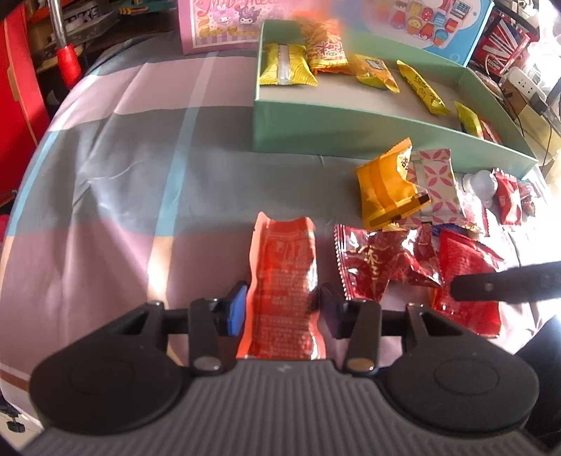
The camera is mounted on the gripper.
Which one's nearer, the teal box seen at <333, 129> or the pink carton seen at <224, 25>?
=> Of the two, the teal box seen at <333, 129> and the pink carton seen at <224, 25>, the one nearest the camera is the teal box.
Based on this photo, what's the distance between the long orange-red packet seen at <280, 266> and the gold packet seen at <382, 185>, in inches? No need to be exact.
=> The segment joining the long orange-red packet seen at <280, 266> and the gold packet seen at <382, 185> has a length of 4 inches.
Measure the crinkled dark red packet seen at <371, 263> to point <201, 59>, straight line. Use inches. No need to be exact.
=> The actual distance between the crinkled dark red packet seen at <371, 263> and point <201, 59> is close to 14 inches.
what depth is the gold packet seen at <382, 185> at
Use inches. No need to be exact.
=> The gold packet seen at <382, 185> appears at a camera distance of 7 inches.
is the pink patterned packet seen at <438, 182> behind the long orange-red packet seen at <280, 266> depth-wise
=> Yes
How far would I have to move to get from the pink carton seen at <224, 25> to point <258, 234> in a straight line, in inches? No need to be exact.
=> The distance separating the pink carton seen at <224, 25> and point <258, 234> is roughly 14 inches.
